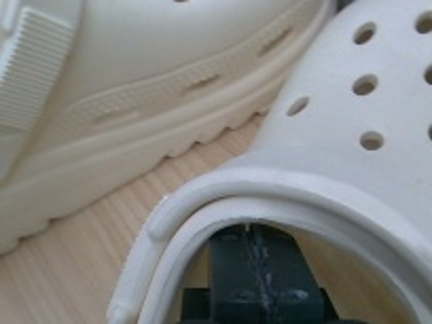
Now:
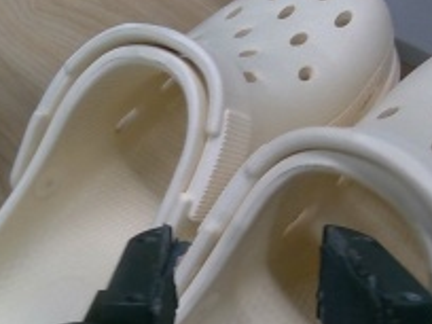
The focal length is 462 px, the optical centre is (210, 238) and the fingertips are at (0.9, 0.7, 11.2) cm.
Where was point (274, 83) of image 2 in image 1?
out of view
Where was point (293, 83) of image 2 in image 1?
[163, 1]
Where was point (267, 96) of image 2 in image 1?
[125, 8]
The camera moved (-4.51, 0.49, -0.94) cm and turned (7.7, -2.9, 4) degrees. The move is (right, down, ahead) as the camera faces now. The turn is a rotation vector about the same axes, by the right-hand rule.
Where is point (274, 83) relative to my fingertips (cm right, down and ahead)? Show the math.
In image 1: out of view, so can't triangulate
Depth by eye ≈ 17.6 cm
Right of the camera = (x − centre x) × depth / focal length = (274 − 210) × 17.6 / 462 = 2.4 cm
Down from the camera = (y − centre y) × depth / focal length = (83 − 238) × 17.6 / 462 = -5.9 cm
From the fingertips = (right, down, depth) − fingertips = (2.4, -5.9, 17.6) − (0.9, 0.7, 11.2) = (1.5, -6.6, 6.4) cm
If I closed now, would that point be between the fingertips? no
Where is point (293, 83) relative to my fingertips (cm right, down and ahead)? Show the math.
In image 1: (163, 1)
Lens distortion: small
With the camera's turn undone = (163, 1) rotated by (-7.7, 2.9, -4) degrees = (175, 78)
Disparity in x = 175 − 293 = -118 px
Pixels from centre = 175 − 210 = -35 px
Depth = (focal length × move right − pixels from centre × move ahead) / disparity = (462 × (-4.51) − (-35) × (-0.94)) / (-118) = (-2083.62 − 32.9) / (-118) = -2116.52 / (-118) = 17.9 cm
Right of the camera = (x − centre x) × depth / focal length = (293 − 210) × 17.9 / 462 = 3.2 cm
Down from the camera = (y − centre y) × depth / focal length = (83 − 238) × 17.9 / 462 = -6.0 cm
From the fingertips = (right, down, depth) − fingertips = (3.2, -6.0, 17.9) − (0.9, 0.7, 11.2) = (2.3, -6.7, 6.7) cm
If I closed now, would that point be between the fingertips? no
